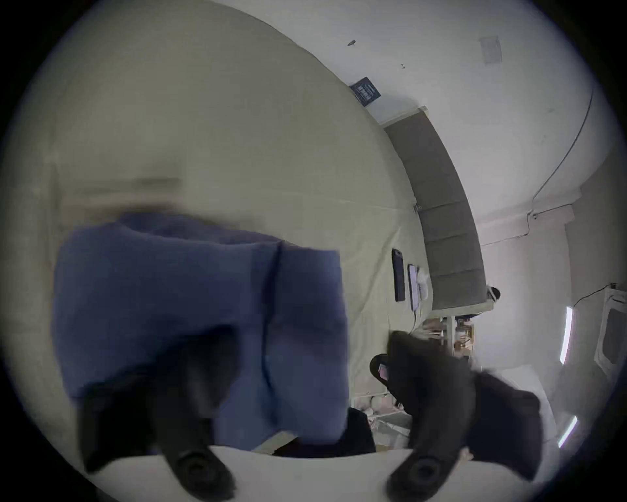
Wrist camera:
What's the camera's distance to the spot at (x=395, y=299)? 0.459 metres
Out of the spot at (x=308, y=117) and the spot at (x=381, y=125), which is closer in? the spot at (x=308, y=117)
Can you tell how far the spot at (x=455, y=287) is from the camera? 0.686 metres
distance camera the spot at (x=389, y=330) 0.393 metres
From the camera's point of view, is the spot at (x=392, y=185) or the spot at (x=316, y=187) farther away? the spot at (x=392, y=185)
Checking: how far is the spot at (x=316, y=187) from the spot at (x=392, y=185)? 0.465 metres
